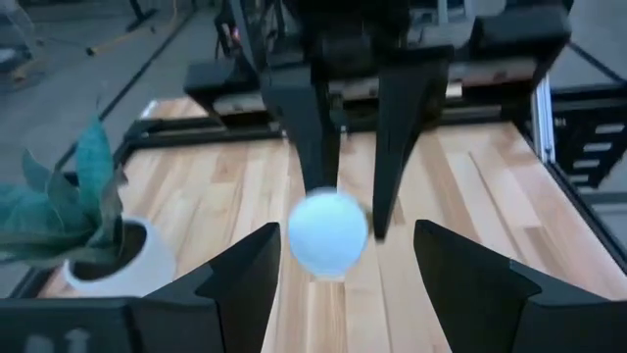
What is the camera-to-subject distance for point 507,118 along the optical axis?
576 millimetres

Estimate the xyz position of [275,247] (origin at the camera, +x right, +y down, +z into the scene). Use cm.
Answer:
(-1.2, 2.1, 9.7)

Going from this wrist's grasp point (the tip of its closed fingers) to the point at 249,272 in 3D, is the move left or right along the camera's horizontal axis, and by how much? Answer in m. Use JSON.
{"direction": "left", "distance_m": 0.026}

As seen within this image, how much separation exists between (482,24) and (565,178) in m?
0.444

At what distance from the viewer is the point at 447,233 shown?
0.093 metres

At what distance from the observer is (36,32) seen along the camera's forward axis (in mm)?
4051

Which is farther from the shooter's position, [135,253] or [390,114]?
[135,253]

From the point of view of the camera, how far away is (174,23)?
3.855 meters

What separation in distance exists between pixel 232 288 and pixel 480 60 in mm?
149

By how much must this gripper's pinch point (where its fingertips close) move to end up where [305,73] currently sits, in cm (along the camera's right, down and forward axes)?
(-1.6, -7.0, 4.3)

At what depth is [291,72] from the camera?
0.157 m

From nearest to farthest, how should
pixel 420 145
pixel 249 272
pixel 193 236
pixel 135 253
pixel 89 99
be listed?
pixel 249 272, pixel 135 253, pixel 193 236, pixel 420 145, pixel 89 99

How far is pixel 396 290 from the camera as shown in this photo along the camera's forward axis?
37.3cm

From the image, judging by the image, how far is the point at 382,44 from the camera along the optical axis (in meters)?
0.152

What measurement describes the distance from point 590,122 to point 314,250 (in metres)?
0.683

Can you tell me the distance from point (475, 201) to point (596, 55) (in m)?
2.617

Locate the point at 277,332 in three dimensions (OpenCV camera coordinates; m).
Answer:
(-0.043, 0.170, 0.351)

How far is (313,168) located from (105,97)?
10.535 ft

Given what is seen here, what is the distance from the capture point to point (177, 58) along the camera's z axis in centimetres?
314.6

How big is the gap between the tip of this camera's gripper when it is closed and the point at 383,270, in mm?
307

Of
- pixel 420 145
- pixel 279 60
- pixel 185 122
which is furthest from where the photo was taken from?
pixel 185 122

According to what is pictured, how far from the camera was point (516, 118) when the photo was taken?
1.871 feet

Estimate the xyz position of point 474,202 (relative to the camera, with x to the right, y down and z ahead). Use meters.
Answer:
(0.227, 0.033, 0.454)

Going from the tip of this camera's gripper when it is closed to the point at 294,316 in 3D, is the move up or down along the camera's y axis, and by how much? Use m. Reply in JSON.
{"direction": "down", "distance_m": 0.137}

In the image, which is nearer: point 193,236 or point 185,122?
point 193,236

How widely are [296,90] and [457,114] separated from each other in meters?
0.520

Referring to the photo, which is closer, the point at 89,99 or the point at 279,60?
the point at 279,60
